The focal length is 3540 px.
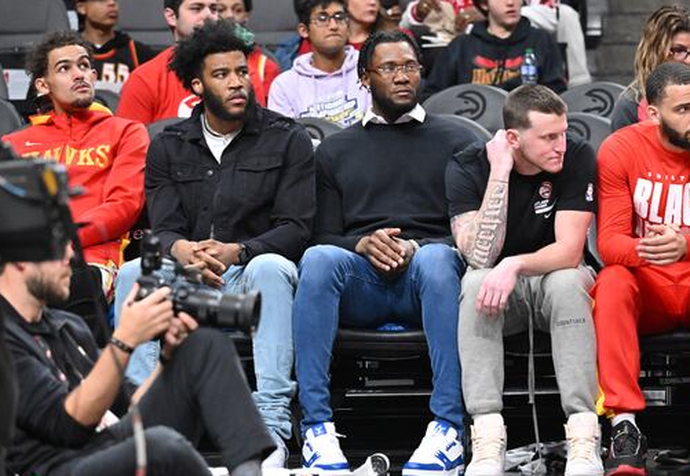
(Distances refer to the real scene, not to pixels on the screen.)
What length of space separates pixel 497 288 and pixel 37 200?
4.93 meters

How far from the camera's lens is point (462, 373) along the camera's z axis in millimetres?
12482

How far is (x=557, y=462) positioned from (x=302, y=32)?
5.31 m

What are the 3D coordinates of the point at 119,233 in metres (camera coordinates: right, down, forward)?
(-0.90, -0.02, 14.07)

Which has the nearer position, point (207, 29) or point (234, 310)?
point (234, 310)

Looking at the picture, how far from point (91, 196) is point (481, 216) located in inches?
84.3

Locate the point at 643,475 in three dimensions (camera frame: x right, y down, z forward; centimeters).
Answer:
(103, 82, 1218)

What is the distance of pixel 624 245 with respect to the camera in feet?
41.6

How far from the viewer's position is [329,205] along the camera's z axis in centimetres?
1377

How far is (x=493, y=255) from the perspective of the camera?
12.8 metres

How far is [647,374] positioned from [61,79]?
2758 mm

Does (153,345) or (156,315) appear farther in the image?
(153,345)

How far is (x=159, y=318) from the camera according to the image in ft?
28.6

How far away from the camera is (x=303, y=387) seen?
12.7 metres

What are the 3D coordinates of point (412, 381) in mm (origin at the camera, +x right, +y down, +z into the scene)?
(281, 600, 14764)

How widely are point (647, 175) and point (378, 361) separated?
1414 millimetres

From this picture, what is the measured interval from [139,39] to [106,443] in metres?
11.9

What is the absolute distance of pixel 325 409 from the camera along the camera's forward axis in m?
12.6

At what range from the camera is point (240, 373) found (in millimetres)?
9135

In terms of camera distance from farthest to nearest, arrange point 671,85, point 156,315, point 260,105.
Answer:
1. point 260,105
2. point 671,85
3. point 156,315

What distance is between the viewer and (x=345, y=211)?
45.3ft

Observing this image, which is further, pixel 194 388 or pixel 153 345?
pixel 153 345

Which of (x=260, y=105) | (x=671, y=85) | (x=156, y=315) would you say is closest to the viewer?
(x=156, y=315)
